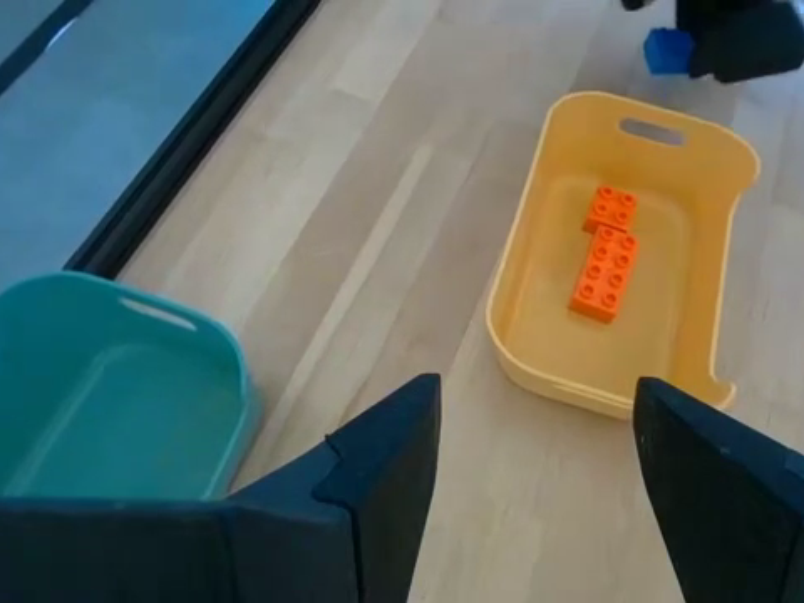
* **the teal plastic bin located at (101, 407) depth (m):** 0.343
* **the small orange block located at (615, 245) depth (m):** 0.397
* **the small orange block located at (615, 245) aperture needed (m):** 0.032
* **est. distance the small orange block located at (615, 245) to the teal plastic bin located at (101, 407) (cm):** 36.2
